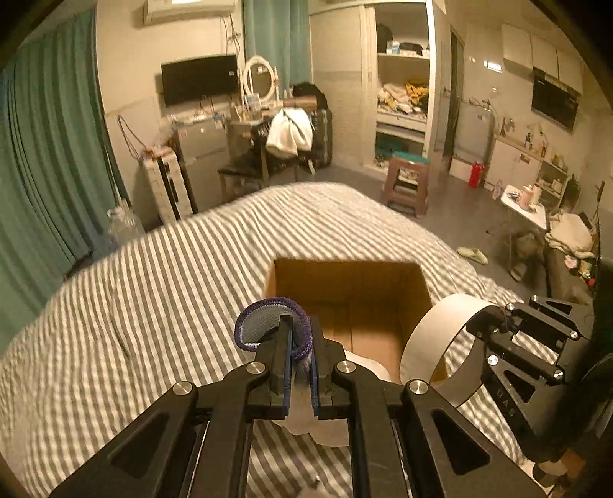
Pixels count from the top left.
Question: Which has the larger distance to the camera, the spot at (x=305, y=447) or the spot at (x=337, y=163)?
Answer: Farther: the spot at (x=337, y=163)

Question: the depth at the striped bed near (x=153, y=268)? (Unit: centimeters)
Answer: About 40 cm from the camera.

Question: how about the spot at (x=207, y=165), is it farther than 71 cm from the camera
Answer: yes

